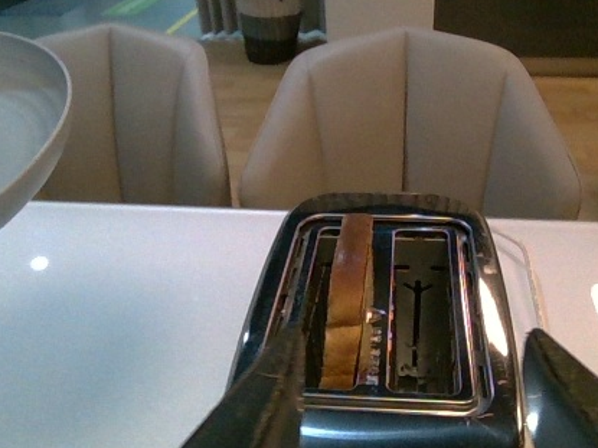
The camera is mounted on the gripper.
depth of the spot at pixel (535,144): 814mm
depth of the spot at pixel (6,441): 524mm
depth of the spot at pixel (398,85): 906mm
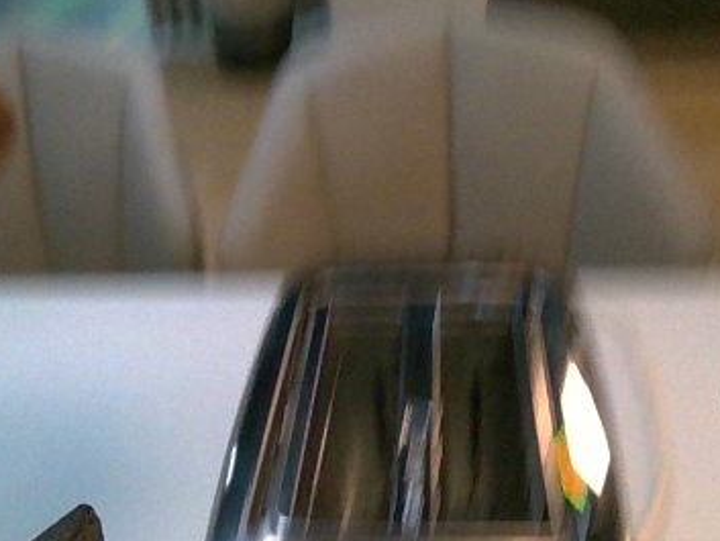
depth of the spot at pixel (584,360): 324mm
depth of the spot at pixel (290,129): 861mm
depth of the spot at pixel (470,160): 925mm
